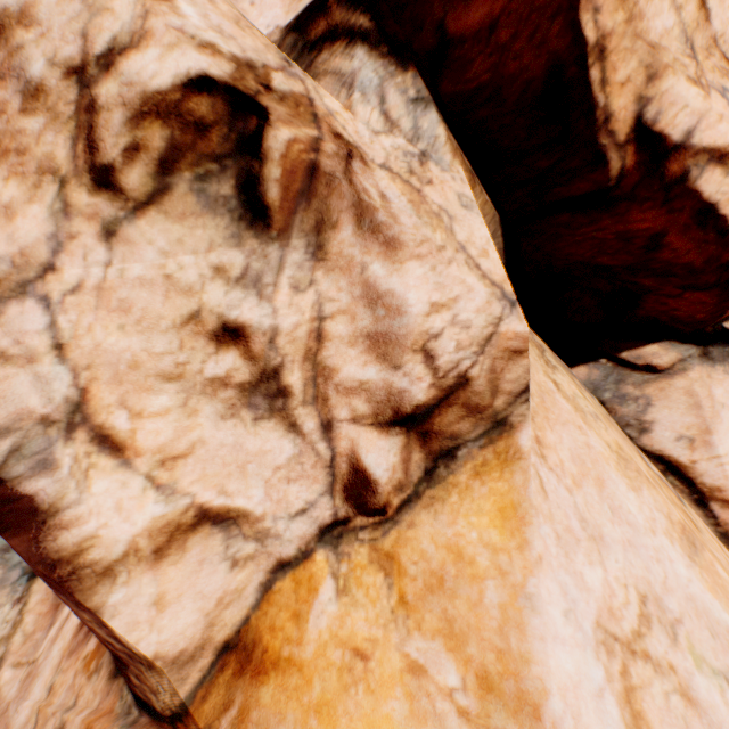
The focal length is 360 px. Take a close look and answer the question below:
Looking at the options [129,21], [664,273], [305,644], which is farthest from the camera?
[664,273]

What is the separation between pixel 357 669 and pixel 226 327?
13.5 feet

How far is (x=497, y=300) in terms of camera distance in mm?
4688

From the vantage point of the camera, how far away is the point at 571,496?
488 centimetres

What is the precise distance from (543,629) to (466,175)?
5737 mm

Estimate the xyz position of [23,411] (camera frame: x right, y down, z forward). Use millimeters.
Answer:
(-3678, 510, 3930)

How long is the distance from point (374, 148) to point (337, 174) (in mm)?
1146

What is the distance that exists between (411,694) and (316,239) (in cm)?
495

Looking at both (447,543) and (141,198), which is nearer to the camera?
(141,198)

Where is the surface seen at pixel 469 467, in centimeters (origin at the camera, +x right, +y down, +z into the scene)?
(137, 134, 473)

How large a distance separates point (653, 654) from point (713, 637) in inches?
41.5

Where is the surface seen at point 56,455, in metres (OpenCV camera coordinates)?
(-3.35, 0.99, 3.97)

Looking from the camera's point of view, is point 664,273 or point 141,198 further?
point 664,273

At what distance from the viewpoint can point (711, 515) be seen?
7.07 m

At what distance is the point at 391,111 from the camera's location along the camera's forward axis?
504 cm

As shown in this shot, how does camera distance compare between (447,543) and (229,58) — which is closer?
(229,58)

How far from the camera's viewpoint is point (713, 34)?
5.54 meters

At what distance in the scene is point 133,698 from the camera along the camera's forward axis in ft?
17.1

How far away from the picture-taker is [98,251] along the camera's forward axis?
397 centimetres

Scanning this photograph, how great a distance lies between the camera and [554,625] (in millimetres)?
3715

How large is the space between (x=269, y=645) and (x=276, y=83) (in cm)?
656

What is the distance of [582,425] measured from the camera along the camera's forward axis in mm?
5848

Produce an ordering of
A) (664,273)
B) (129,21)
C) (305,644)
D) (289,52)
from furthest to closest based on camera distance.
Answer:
(664,273)
(289,52)
(305,644)
(129,21)
